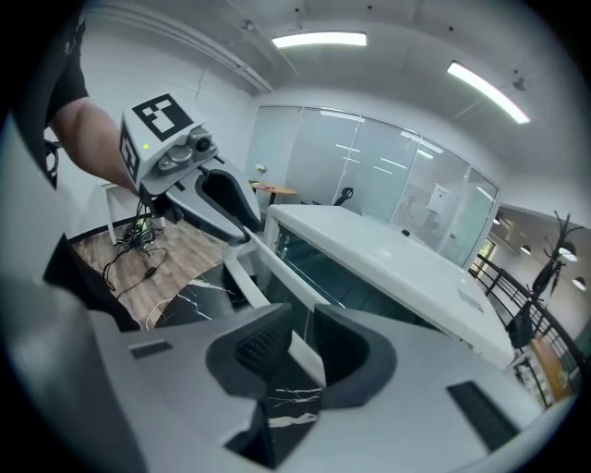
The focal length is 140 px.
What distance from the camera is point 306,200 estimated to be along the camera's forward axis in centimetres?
270.9

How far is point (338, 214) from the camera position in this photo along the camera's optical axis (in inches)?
12.22

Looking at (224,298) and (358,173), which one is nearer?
(224,298)

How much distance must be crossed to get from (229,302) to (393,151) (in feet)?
9.298

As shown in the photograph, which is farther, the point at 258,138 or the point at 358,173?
the point at 258,138

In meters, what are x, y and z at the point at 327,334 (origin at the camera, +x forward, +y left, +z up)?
(0.086, -0.019, -0.072)

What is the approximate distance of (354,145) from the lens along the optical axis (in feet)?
6.908

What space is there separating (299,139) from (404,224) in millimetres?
2535

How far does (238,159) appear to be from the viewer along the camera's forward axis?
2.840m

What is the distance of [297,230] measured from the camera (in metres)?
0.207

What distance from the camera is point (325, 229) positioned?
0.195m

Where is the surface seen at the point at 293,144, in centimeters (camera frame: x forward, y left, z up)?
(249.0, 14.3, 180.0)

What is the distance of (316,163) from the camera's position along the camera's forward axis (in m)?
2.441

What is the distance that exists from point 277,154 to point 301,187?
0.906m

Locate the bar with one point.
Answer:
(296, 352)

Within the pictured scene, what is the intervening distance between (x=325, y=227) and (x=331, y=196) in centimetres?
247.3

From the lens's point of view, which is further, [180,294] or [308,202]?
[308,202]

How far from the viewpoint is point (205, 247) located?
1.515 metres
